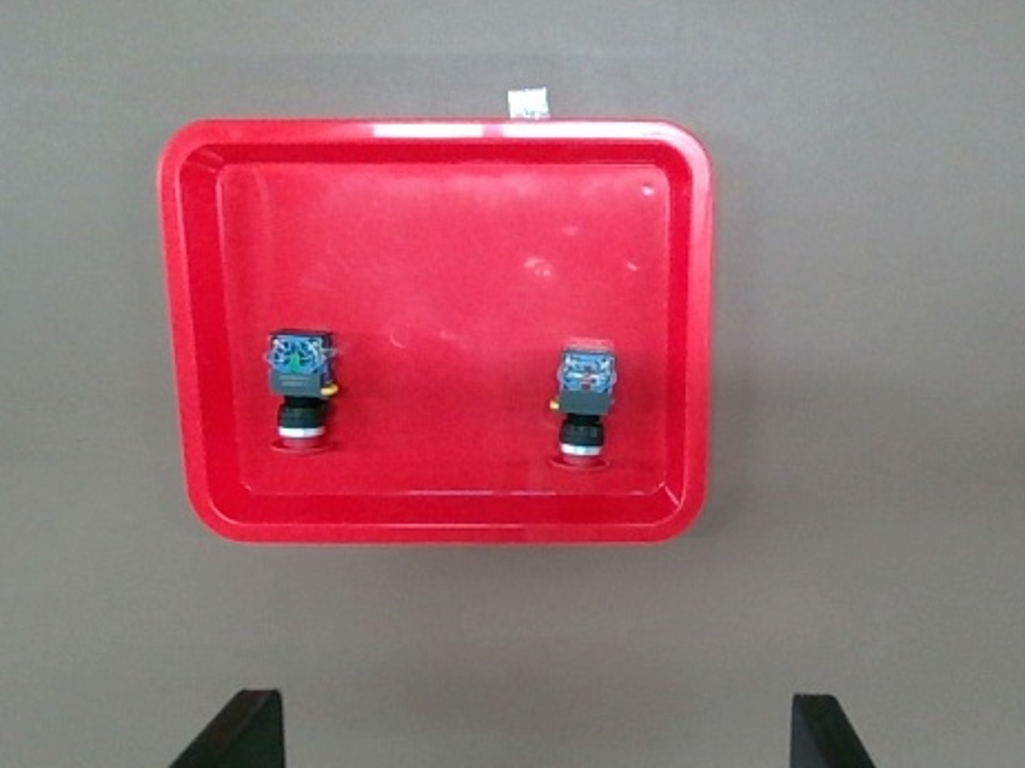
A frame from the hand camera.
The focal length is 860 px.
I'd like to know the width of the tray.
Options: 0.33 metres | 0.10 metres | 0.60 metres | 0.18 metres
0.33 metres
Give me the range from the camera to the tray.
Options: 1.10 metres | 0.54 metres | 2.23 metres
0.54 metres
